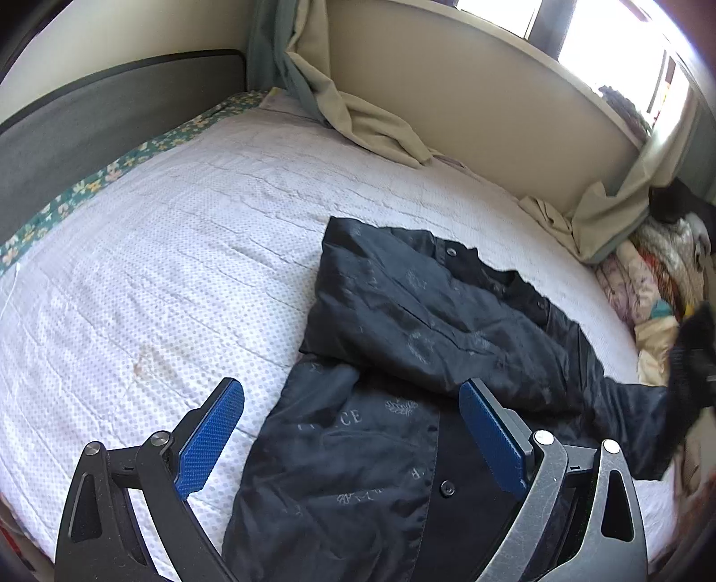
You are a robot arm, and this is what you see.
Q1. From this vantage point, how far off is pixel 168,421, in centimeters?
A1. Looks like 18 cm.

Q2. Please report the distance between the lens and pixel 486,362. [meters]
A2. I'd say 0.26 m.

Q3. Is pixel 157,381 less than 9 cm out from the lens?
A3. no

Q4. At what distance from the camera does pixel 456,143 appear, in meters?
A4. The depth is 0.74 m.

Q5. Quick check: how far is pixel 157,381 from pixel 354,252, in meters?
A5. It's about 0.23 m.

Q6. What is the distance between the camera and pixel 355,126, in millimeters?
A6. Looks like 654 mm.

